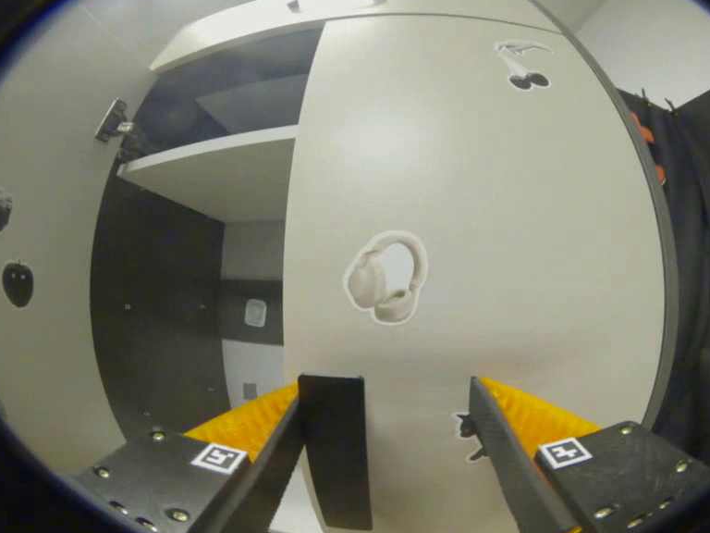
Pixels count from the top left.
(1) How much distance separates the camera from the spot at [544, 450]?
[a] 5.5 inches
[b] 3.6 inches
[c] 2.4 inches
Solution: [c]
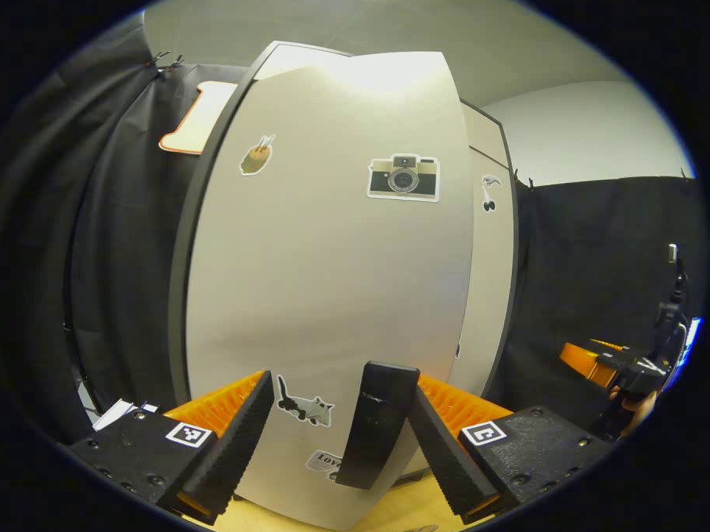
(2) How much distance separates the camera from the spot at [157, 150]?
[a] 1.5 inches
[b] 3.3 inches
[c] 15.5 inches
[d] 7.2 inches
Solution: [c]
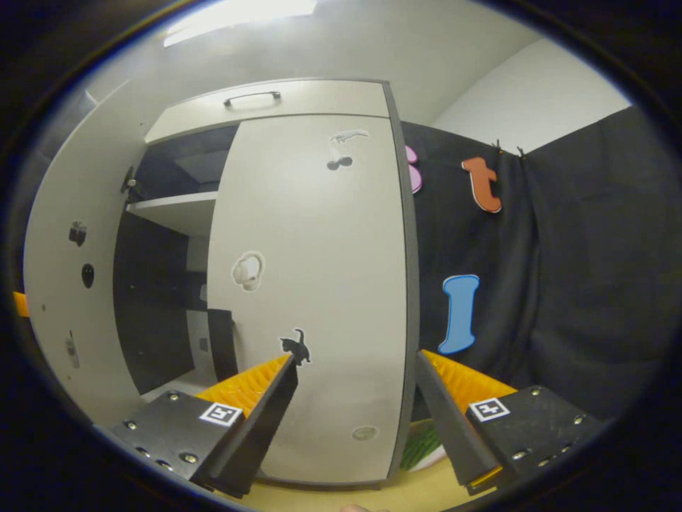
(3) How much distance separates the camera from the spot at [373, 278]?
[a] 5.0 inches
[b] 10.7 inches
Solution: [b]
